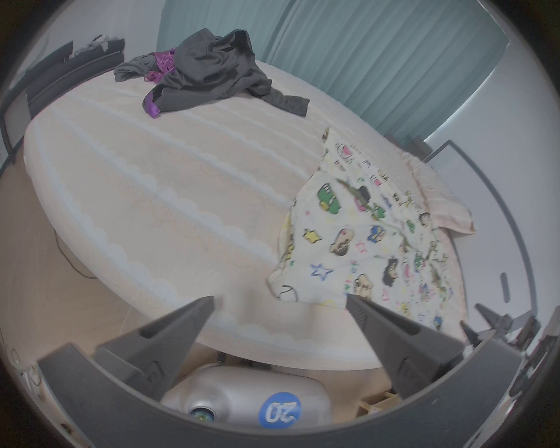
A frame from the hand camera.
1. Tell me the distance from the viewpoint to point <398, 151>. Measure in inches. No need to be exact. Digits only.
36
2. Tell me the distance from the viewpoint to point <381, 262>. Measure in inches. No need to be exact. Digits only.
8
3. What distance separates point <369, 182> from the camera, in inches? No need to be exact. Digits only.
13
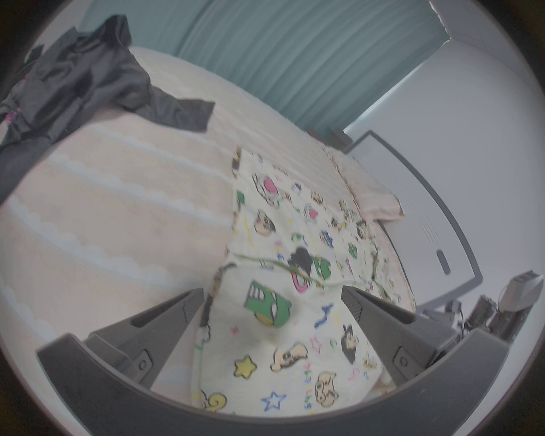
4. Tell me the distance from the viewpoint to point <326, 236>. Measure in inches. No need to be exact. Digits only.
12
5. Tell me the distance from the viewpoint to point <277, 92>. Measure in inches. No need to be exact. Digits only.
42
6. What distance separates point <366, 197> from the camera, in inches? No need to be exact. Digits only.
28
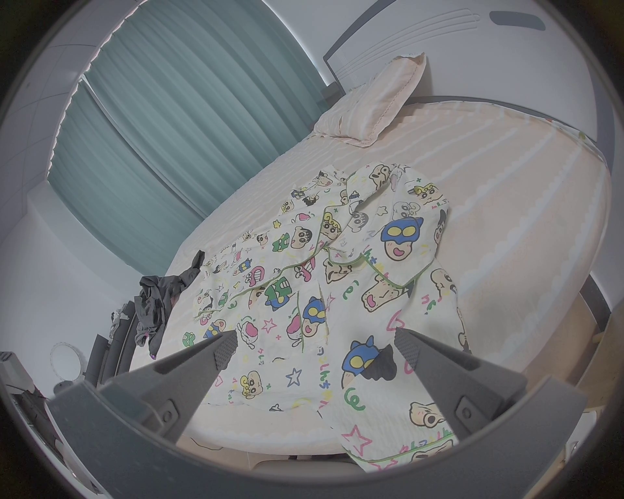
7. Tell me the distance from the viewpoint to point <191, 122>. Measure in inches. No need to be exact. Digits only.
42
8. Tell me the distance from the viewpoint to point <456, 286>. Measure in inches. No need to be exact. Digits only.
5
9. What distance separates point <176, 273> from the camera, in inches? No need to be exact. Digits only.
33
